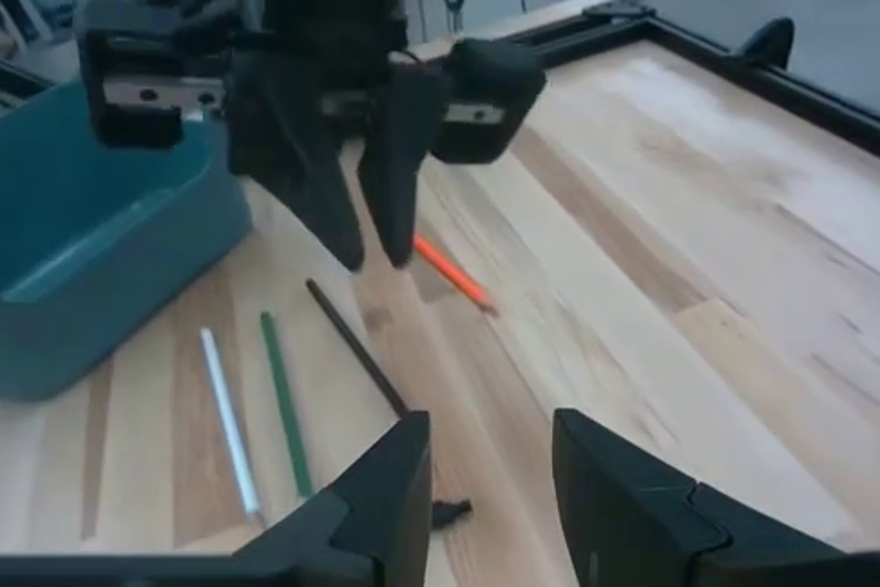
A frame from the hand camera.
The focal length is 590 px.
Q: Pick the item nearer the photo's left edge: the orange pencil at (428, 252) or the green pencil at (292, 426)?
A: the green pencil
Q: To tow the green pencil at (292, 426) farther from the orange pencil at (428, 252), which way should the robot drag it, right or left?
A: left
